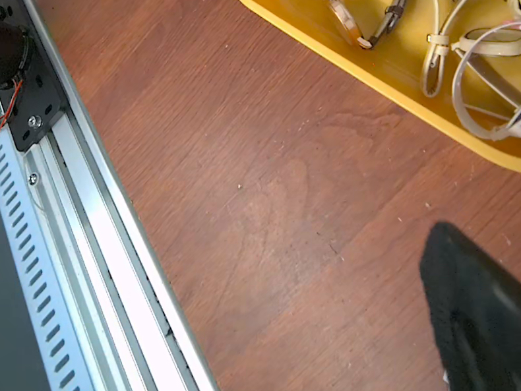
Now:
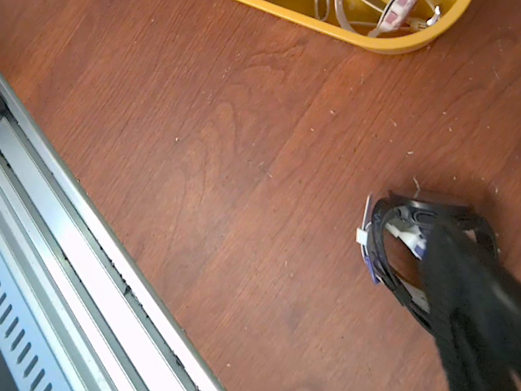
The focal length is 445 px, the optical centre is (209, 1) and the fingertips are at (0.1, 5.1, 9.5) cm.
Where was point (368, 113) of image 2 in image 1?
[475, 219]
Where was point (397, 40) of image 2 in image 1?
out of view
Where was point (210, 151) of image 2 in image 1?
[275, 210]
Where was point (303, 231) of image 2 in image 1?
[375, 334]
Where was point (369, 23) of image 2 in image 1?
[495, 114]
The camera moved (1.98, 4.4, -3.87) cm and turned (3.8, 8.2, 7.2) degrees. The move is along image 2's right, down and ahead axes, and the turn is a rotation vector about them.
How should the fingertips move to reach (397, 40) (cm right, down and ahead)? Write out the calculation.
Same point in image 1: out of view, so can't triangulate
Depth ~ 25.1 cm
Right of the camera = (x - centre x) * depth / focal length = (397 - 209) * 25.1 / 445 = 10.6 cm
Down from the camera = (y - centre y) * depth / focal length = (40 - 1) * 25.1 / 445 = 2.2 cm
From the fingertips = (right, down, depth) - fingertips = (10.6, 2.2, 25.1) - (0.1, 5.1, 9.5) = (10.5, -2.9, 15.6) cm
Would the fingertips close on that exact spot? no
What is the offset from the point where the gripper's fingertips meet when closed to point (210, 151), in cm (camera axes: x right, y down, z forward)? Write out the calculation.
Same point in image 1: (275, 210)
Lens distortion: small
Without the rotation = (275, 210) rotated by (-3.8, -8.2, -7.2) degrees = (240, 237)
Disparity in y = 237 - 151 = 86 px
Pixels from centre = 237 - 1 = 236 px
Depth = (focal length * move down - pixels from centre * move ahead) / disparity = (445 * 4.4 - 236 * (-3.87)) / 86 = (1958 - (-913.32)) / 86 = 2871.32 / 86 = 33.4 cm
Right of the camera ~ 0.1 cm
Down from the camera ~ 10.6 cm
From the fingertips = (right, down, depth) - fingertips = (0.1, 10.6, 33.4) - (0.1, 5.1, 9.5) = (0.0, 5.5, 23.9) cm
Would the fingertips close on that exact spot? no
